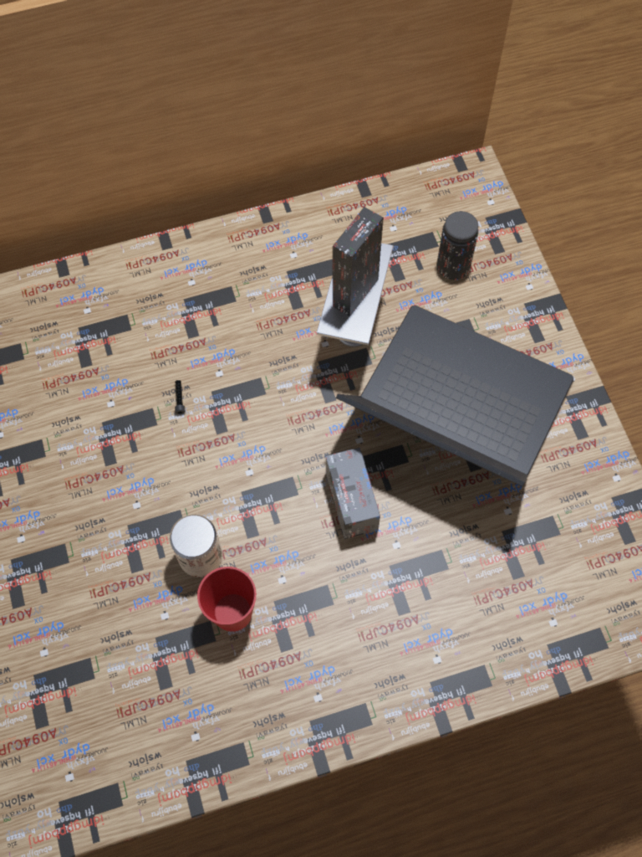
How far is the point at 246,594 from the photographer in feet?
5.486

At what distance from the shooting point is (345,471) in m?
1.704

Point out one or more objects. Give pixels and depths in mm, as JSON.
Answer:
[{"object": "can", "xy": [196, 545], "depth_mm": 1620}, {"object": "jar", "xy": [457, 245], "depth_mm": 1828}]

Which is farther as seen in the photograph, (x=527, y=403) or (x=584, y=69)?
(x=584, y=69)

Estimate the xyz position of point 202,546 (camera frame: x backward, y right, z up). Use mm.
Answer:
(-1620, -184, -183)

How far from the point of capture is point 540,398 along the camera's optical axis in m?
1.825

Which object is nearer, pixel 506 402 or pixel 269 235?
pixel 506 402

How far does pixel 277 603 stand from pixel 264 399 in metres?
0.369

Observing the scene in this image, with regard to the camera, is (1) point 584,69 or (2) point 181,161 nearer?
(2) point 181,161

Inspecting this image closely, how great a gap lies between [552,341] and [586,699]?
0.886 metres

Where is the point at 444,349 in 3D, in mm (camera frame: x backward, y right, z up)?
(-1865, 221, 142)

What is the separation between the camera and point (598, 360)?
2646mm

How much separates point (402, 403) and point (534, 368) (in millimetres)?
247

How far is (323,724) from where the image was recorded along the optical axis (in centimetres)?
161.7

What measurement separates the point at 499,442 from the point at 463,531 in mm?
171

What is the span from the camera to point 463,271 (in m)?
1.910

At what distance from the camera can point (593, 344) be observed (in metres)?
2.665

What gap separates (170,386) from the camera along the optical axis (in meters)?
1.854
